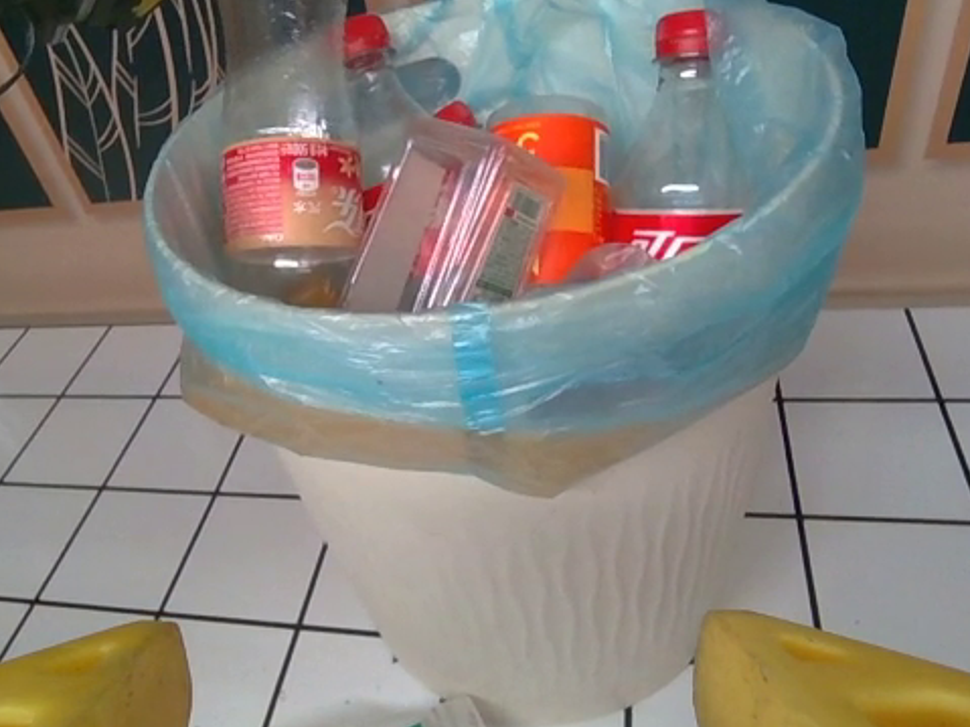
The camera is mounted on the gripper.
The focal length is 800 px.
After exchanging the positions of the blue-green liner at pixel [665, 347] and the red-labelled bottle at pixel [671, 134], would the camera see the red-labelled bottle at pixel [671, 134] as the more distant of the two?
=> No.
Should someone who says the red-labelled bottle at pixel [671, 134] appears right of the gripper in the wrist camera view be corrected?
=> No.
